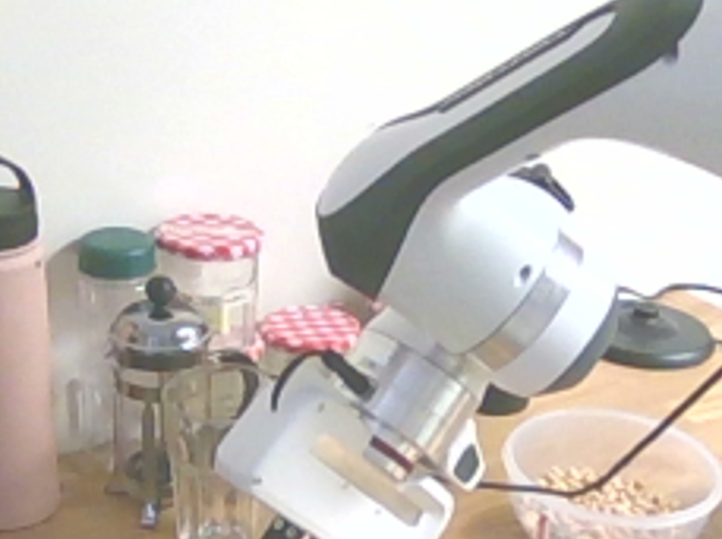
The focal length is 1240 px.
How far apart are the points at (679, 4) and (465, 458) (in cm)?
35.2
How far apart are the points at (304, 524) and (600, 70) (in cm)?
33.4
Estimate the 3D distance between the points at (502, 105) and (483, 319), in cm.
12.9
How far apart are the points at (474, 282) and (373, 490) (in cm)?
17.8
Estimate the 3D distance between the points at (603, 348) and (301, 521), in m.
0.207
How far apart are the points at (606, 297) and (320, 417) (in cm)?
17.4
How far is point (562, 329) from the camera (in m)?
0.666
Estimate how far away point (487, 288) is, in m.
0.654
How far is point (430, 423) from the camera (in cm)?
74.4
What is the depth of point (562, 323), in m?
0.665
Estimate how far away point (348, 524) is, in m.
0.761
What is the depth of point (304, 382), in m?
0.704
